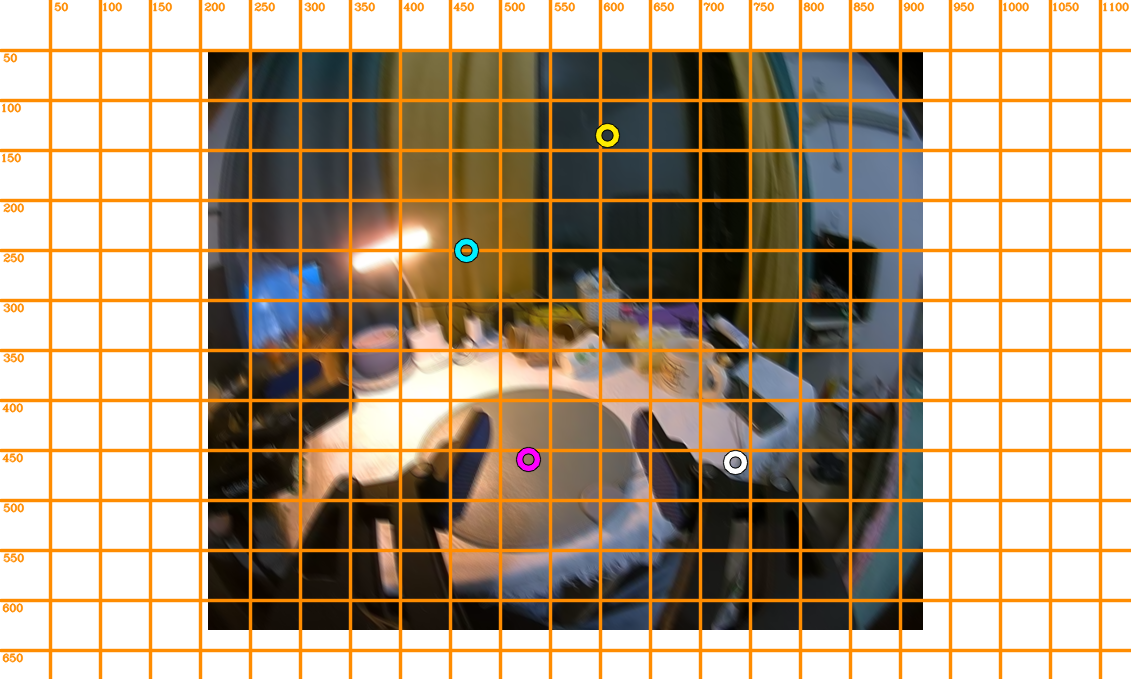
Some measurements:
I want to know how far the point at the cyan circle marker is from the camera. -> Roughly 605 mm.
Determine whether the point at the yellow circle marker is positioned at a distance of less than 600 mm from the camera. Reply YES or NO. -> NO.
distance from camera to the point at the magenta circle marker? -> Roughly 352 mm.
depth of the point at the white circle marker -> Roughly 310 mm.
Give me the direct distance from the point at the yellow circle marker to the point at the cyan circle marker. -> Roughly 678 mm.
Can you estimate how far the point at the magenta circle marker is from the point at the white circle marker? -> Roughly 296 mm.
